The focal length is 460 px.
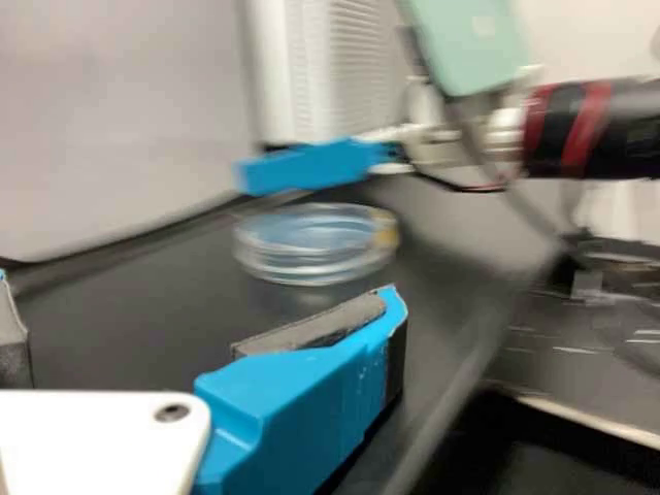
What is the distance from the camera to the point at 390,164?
0.320 metres

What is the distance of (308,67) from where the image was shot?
1.567 feet

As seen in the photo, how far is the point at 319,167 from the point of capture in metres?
0.327

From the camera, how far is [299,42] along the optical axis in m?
0.470

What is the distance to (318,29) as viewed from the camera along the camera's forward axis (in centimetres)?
46.2

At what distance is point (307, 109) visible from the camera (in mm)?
493
